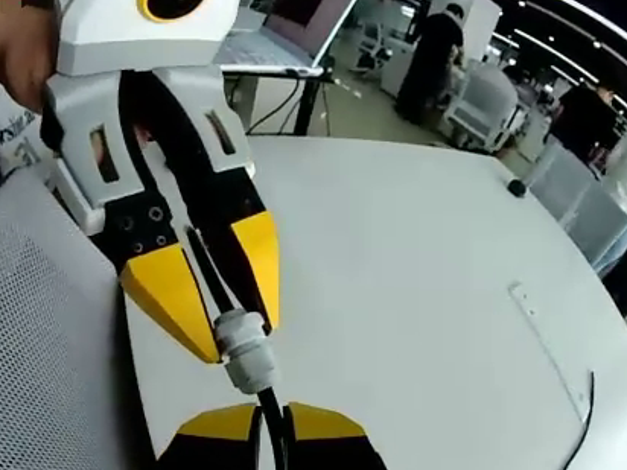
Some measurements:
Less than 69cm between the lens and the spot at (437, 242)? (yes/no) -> yes
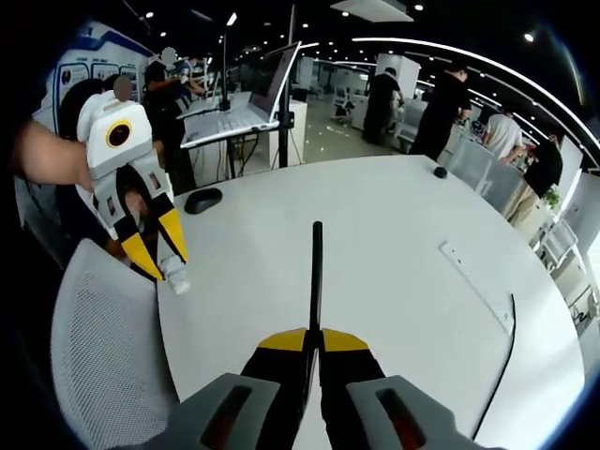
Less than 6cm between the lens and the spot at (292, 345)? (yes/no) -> no
